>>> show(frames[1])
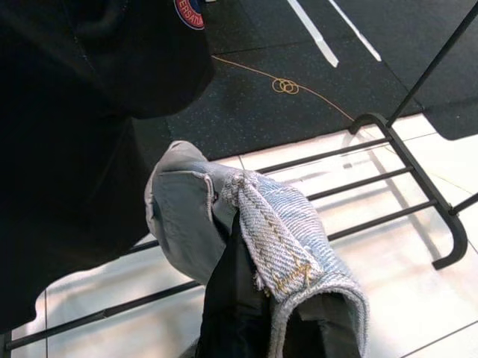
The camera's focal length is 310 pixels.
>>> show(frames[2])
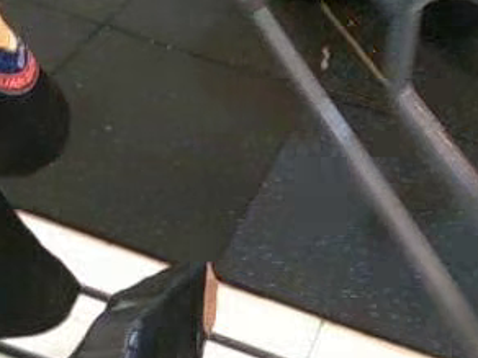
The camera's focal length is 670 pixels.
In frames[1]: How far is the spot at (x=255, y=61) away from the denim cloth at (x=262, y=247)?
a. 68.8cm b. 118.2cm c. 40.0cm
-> b.
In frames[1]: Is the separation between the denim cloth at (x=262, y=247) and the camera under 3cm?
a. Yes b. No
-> b.
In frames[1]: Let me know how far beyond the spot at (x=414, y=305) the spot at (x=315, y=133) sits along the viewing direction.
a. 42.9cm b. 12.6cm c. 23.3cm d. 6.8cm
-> c.
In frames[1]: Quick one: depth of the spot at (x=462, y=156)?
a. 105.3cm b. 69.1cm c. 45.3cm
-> a.
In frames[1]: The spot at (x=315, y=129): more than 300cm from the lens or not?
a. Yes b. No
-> b.
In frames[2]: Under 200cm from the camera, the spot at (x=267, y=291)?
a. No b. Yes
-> b.
